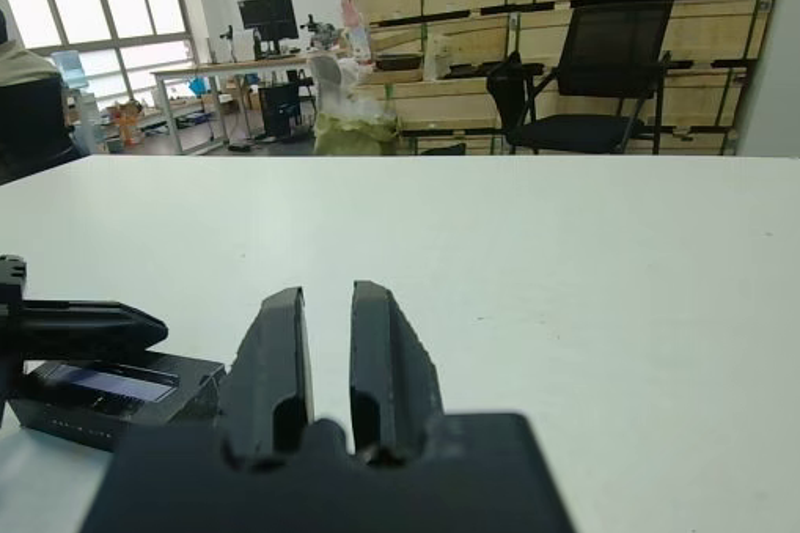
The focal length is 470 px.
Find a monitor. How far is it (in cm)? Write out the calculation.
Position in the image: (266, 14)
Edges: (244, 21), (294, 16)
Size in the image = sqrt((294 - 244)^2 + (21 - 16)^2) = 50 px
Real size: about 39.0 cm
Depth = focal length * real size / size in the image = 470 * 39.0 / 50 = 366.6 cm
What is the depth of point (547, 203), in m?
0.505
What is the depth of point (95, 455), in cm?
24.5
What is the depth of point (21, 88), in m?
1.838
